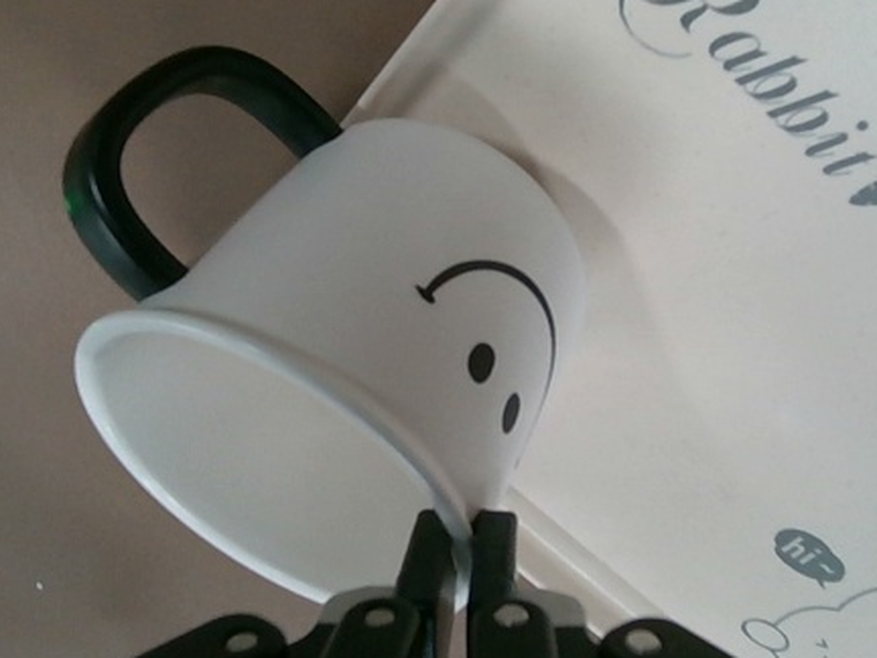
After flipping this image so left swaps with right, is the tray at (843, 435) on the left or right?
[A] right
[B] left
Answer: B
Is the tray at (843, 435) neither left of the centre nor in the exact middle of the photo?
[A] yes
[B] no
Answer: A
